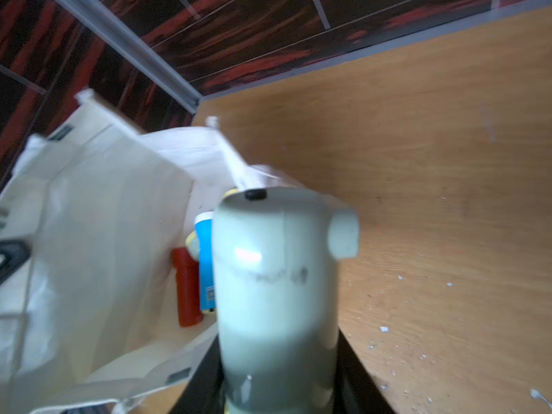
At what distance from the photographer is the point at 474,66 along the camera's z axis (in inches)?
11.87

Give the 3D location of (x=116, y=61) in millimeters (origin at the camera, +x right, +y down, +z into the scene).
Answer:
(-378, -320, 537)

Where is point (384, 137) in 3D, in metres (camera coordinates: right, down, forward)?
(0.154, -0.093, 0.333)

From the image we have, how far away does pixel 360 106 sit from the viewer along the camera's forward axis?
0.369 m

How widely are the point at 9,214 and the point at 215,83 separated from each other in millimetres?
530

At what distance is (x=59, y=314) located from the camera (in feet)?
0.730

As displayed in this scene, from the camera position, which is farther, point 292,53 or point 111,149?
point 292,53

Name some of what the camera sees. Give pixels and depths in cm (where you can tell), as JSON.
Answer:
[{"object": "blue flashlight", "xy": [206, 265]}, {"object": "pale green flashlight", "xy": [275, 279], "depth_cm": 5.9}]

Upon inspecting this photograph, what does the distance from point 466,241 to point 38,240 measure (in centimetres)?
42.2

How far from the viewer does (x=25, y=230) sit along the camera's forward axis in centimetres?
19.9

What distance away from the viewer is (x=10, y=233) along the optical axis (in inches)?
7.49

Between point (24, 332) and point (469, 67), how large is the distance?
555mm

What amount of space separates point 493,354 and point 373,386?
0.784 feet

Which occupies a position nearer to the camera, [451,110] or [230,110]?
[451,110]

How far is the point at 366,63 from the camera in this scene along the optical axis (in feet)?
1.273

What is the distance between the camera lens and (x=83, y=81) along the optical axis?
49.0cm

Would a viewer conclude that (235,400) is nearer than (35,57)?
Yes

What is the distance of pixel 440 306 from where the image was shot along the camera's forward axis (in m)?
0.244
